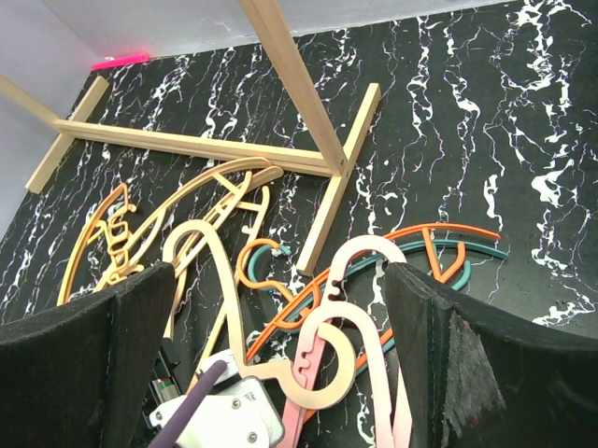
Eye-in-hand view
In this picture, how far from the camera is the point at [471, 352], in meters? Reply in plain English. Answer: The distance between the lens and the point at [471, 352] is 0.081 meters.
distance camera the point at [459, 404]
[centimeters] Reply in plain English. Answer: The point at [459, 404] appears at a camera distance of 8.7 centimeters.
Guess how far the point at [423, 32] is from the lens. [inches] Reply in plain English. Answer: Relative to the camera, the point at [423, 32] sits at a depth of 20.7 inches.
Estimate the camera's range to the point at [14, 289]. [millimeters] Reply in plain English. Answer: The point at [14, 289] sits 609 millimeters from the camera.
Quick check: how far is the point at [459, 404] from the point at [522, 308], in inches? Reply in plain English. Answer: The segment joining the point at [459, 404] and the point at [522, 308] has a length of 12.2 inches.
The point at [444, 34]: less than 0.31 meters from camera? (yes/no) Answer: No.
